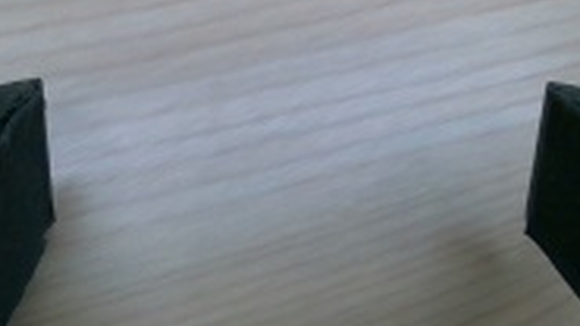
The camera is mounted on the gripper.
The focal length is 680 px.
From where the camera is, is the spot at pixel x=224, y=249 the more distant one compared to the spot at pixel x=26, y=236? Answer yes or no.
yes

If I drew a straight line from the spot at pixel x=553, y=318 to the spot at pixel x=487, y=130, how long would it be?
32 millimetres

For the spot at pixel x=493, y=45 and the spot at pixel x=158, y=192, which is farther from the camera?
the spot at pixel x=493, y=45

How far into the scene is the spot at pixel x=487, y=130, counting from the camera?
123 millimetres

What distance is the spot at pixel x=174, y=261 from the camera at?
106 millimetres

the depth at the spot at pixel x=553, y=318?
112 millimetres

